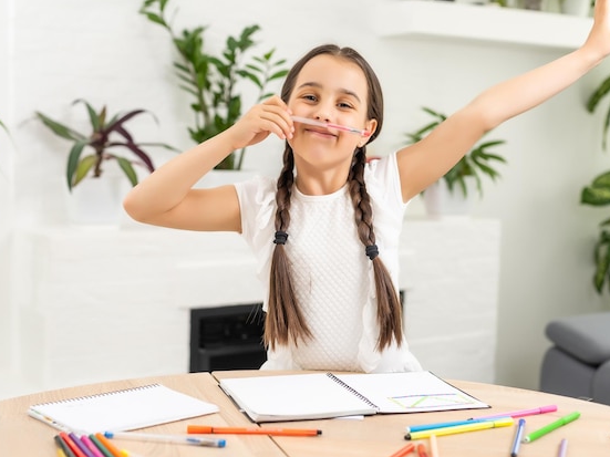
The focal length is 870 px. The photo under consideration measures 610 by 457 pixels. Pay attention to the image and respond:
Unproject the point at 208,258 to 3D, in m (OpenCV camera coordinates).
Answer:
(-0.31, 0.10, 2.79)

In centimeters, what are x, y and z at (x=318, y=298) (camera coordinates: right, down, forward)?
(2, 13, 158)

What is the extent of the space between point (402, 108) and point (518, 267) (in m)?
0.97

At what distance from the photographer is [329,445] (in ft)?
3.52

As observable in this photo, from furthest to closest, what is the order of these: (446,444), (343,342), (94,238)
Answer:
(94,238) → (343,342) → (446,444)

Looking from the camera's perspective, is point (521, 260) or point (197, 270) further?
point (521, 260)

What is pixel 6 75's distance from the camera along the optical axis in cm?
269

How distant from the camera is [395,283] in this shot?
5.33 ft

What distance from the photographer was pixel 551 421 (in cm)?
120

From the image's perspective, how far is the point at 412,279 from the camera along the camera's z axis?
3.21 m

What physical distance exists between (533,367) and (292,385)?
292 centimetres

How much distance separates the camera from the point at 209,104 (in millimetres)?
3028

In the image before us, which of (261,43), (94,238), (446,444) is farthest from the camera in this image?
(261,43)

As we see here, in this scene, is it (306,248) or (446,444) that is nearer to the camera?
(446,444)

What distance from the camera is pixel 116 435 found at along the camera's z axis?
1.07 meters

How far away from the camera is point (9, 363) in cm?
279

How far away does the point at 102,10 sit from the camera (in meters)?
2.81

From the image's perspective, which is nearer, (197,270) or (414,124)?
(197,270)

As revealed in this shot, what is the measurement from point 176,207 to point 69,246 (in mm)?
1029

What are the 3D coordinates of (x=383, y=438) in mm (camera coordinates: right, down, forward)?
(100, 267, 1099)

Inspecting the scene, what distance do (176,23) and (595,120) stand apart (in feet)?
6.69

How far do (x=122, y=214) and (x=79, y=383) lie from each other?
0.58 m

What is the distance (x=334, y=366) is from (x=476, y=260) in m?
1.91
